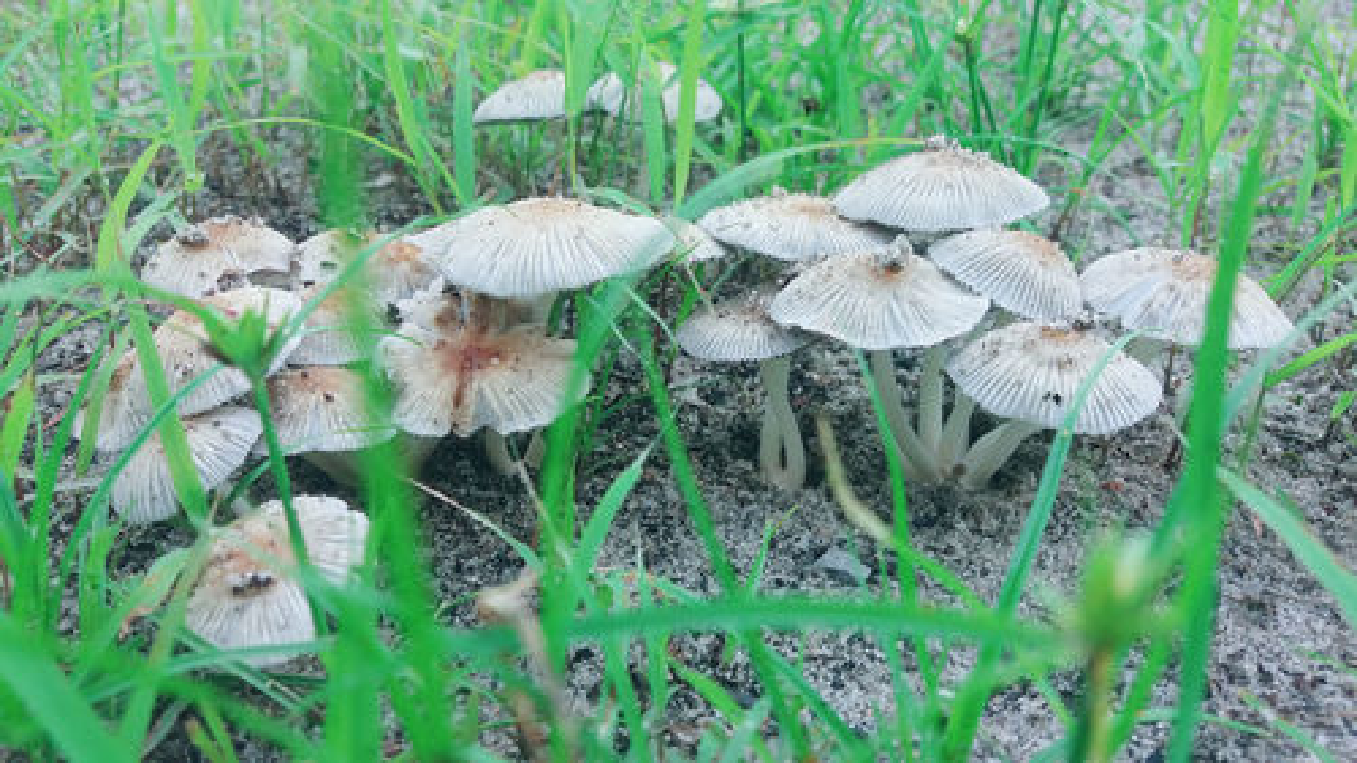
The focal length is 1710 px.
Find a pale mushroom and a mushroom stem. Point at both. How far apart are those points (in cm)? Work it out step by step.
Pale mushroom: at (1046, 389), depth ≈ 30.4 cm
Mushroom stem: at (780, 427), depth ≈ 34.0 cm
Difference across the image ≈ 4.6 cm
Depth difference = 34.0 − 30.4 = 3.6 cm
Total distance = √(difference across the image² + depth difference²) = √(4.6² + 3.6²) = 5.8 cm
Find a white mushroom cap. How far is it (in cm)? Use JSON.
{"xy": [546, 245], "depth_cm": 30.9}
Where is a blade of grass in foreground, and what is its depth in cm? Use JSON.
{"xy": [1206, 443], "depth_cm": 20.5}
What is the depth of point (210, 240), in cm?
34.9
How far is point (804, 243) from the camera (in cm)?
32.9
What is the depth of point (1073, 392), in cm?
30.1
